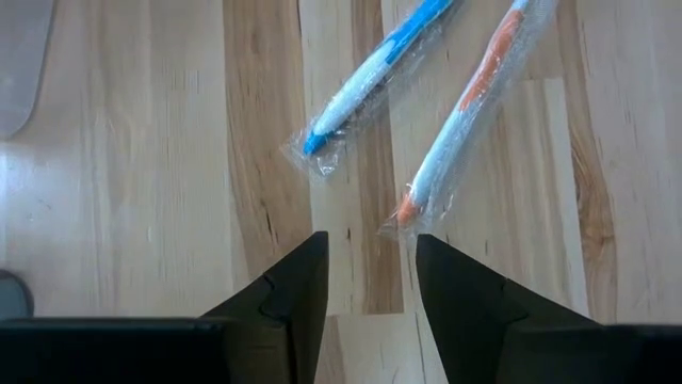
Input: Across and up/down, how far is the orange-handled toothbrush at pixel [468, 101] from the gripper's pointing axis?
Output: 5.3 cm to the right; 4.0 cm up
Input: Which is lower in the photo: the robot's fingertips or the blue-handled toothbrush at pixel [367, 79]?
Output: the robot's fingertips
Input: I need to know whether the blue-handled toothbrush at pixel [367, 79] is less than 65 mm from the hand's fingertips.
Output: no
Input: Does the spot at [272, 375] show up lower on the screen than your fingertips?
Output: yes
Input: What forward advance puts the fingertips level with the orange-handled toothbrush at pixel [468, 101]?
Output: about 8.4 cm
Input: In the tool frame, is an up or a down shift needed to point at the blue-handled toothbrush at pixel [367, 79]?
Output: up
